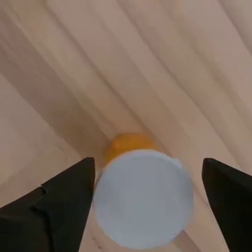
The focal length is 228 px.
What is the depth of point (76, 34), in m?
0.15
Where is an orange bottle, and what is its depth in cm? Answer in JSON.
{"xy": [143, 198], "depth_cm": 9.6}
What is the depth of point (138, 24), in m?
0.15
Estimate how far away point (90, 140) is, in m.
0.16
